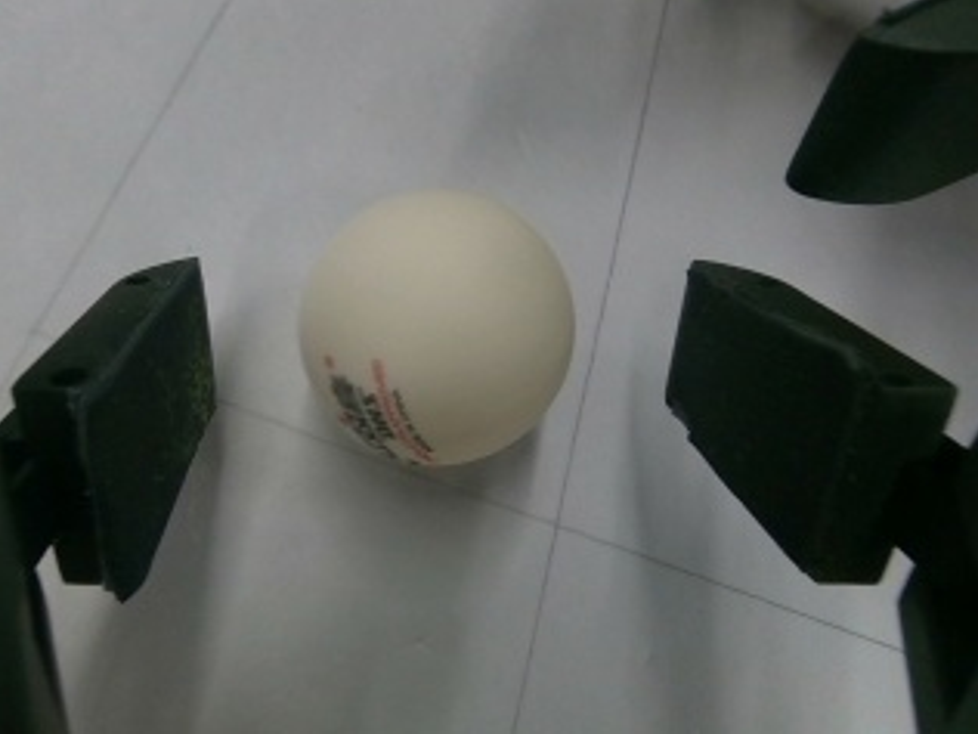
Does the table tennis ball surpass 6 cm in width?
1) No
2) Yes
1
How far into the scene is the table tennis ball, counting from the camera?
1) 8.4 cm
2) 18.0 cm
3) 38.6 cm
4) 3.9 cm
1
